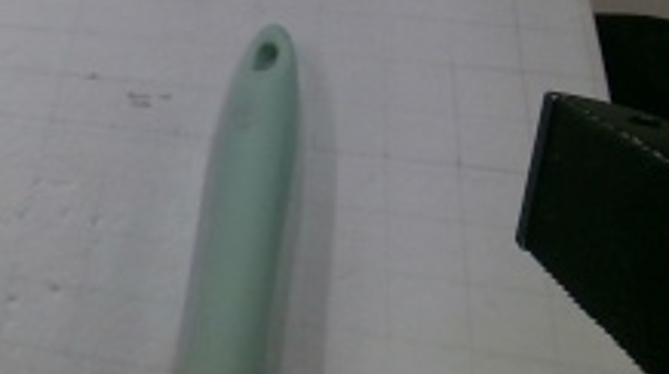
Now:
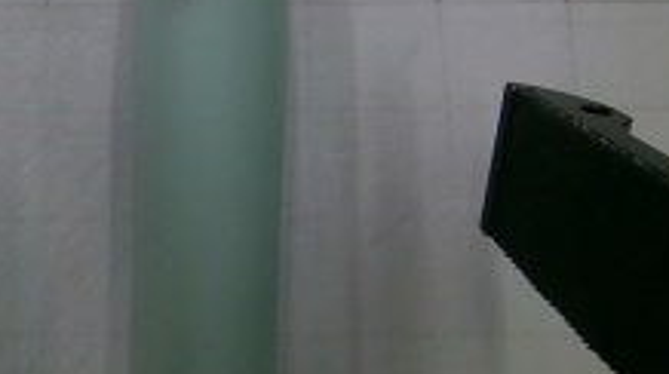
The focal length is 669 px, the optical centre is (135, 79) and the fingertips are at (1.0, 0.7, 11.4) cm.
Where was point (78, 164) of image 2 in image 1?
[180, 214]
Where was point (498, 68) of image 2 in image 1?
[418, 196]
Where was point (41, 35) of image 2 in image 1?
[171, 146]
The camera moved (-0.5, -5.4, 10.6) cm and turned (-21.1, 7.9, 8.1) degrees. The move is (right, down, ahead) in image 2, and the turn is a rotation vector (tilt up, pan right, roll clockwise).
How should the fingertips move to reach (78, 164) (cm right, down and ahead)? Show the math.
Match in image 1: (180, 214)
Lens distortion: small
Without the rotation = (180, 214) rotated by (21.1, -7.9, -8.1) degrees = (88, -36)
Disparity in y = -36 - 164 = -200 px
Pixels from centre = -36 - 79 = -115 px
Depth = (focal length · move down - pixels from centre · move ahead) / disparity = (669 · (-5.4) - (-115) · 10.6) / (-200) = (-3612.6 - (-1219)) / (-200) = -2393.6 / (-200) = 12.0 cm
Right of the camera = (x - centre x) · depth / focal length = (78 - 135) · 12.0 / 669 = -1.0 cm
Down from the camera = (y - centre y) · depth / focal length = (164 - 79) · 12.0 / 669 = 1.5 cm
Offset = (right, down, depth) - fingertips = (-1.0, 1.5, 12.0) - (1.0, 0.7, 11.4) = (-2.0, 0.8, 0.6) cm
Would closing now pinch that exact spot? yes
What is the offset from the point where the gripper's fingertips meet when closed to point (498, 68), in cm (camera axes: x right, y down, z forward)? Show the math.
Match in image 1: (418, 196)
Lens distortion: small
Without the rotation = (418, 196) rotated by (21.1, -7.9, -8.1) degrees = (313, -86)
Disparity in x = 313 - 498 = -185 px
Pixels from centre = 313 - 135 = 178 px
Depth = (focal length · move right - pixels from centre · move ahead) / disparity = (669 · (-0.5) - 178 · 10.6) / (-185) = (-334.5 - 1886.8) / (-185) = -2221.3 / (-185) = 12.0 cm
Right of the camera = (x - centre x) · depth / focal length = (498 - 135) · 12.0 / 669 = 6.5 cm
Down from the camera = (y - centre y) · depth / focal length = (68 - 79) · 12.0 / 669 = -0.2 cm
Offset = (right, down, depth) - fingertips = (6.5, -0.2, 12.0) - (1.0, 0.7, 11.4) = (5.5, -0.9, 0.6) cm
Would closing now pinch that exact spot? no
